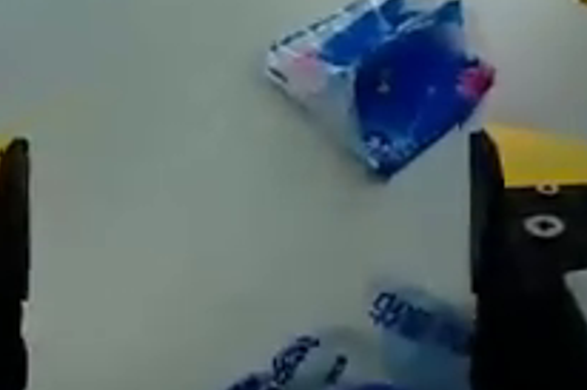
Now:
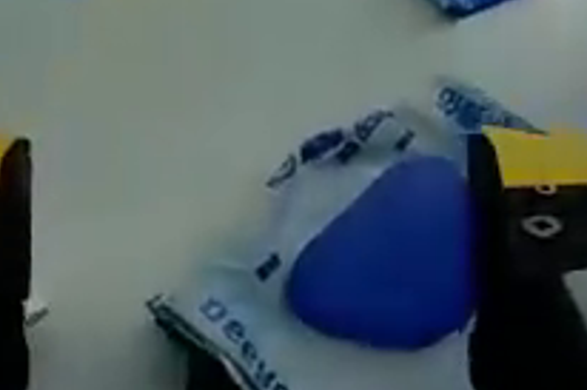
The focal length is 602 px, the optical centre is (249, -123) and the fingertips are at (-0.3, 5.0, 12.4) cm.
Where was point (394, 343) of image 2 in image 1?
out of view
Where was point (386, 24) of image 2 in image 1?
[302, 194]
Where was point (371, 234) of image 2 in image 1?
out of view
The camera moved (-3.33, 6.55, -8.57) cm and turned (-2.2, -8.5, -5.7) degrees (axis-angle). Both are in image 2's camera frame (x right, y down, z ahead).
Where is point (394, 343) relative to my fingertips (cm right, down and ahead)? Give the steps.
Match in image 1: out of view, so can't triangulate
Depth ≈ 16.5 cm
Right of the camera ≈ 5.3 cm
Down from the camera ≈ 16.9 cm
Offset = (right, down, depth) - fingertips = (5.3, 16.9, 16.5) - (-0.3, 5.0, 12.4) = (5.6, 11.9, 4.1) cm
Is that point where the fingertips would close? no
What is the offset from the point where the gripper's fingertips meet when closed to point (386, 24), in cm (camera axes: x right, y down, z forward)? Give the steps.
Match in image 1: (302, 194)
Lens distortion: too large to triangulate
Depth ≈ 35.3 cm
Right of the camera ≈ 8.3 cm
Down from the camera ≈ 9.0 cm
Offset = (right, down, depth) - fingertips = (8.3, 9.0, 35.3) - (-0.3, 5.0, 12.4) = (8.6, 4.0, 22.9) cm
Is that point where the fingertips would close? no
